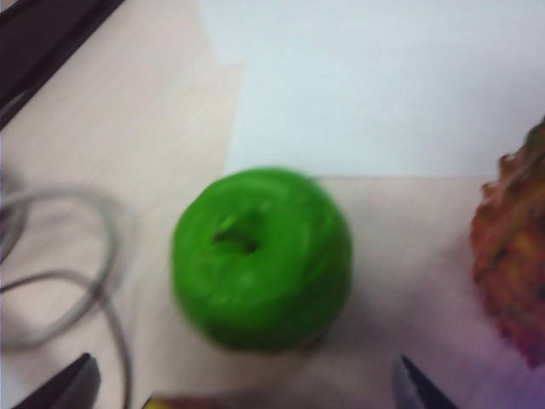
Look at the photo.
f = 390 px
1. Before approaching the pineapple at (507, 226), how far must I move horizontally and vertically to be lined up?
A) right 8.7 cm, up 0.8 cm
B) left 8.7 cm, up 0.8 cm
A)
2. Determine how far the end effector tips are from the apple at (261, 243).
A) 3.1 cm
B) 0.8 cm
C) 1.6 cm
D) 6.0 cm
D)
3. How much distance separates the camera from the pineapple at (507, 226)?
A) 8.8 cm
B) 13.4 cm
C) 20.3 cm
B)
